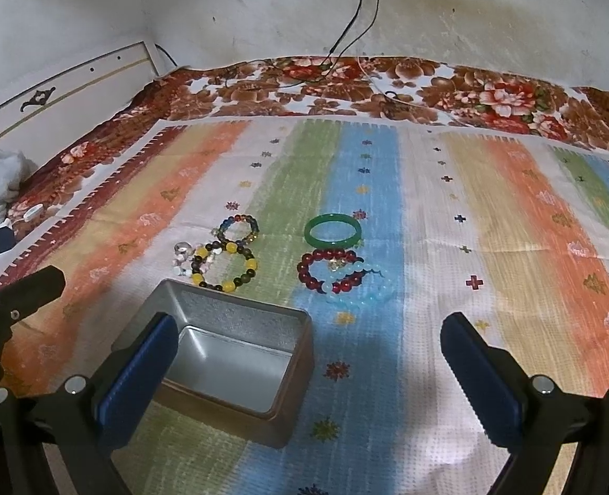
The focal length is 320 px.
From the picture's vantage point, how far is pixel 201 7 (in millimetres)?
974

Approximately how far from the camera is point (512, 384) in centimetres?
6.7

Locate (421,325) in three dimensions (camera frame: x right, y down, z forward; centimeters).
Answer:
(11.6, 7.9, 30.0)

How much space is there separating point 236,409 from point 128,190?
1.720 ft

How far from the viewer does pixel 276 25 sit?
977mm

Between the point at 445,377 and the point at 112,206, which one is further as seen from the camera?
the point at 112,206

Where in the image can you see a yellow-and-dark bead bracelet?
[225, 268]

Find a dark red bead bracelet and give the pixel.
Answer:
(330, 273)

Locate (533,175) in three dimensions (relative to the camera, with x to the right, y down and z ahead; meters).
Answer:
(0.446, -0.134, 0.499)

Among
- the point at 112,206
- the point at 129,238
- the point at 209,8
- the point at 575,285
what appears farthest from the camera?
the point at 209,8

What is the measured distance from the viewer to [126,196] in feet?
1.771

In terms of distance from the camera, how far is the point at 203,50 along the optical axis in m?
1.105

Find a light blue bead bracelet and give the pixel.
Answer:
(364, 289)

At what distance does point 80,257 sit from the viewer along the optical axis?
407 mm

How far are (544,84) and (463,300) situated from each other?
914 mm

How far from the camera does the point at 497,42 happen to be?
77.7 cm

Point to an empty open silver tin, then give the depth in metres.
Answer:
(228,362), 0.284 metres

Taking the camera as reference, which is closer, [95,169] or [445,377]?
[445,377]

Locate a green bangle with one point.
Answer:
(333,231)

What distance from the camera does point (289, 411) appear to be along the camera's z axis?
8.27 inches

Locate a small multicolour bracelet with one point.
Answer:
[238, 228]

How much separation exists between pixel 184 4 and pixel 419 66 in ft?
3.197

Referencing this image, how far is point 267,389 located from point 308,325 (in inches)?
3.08
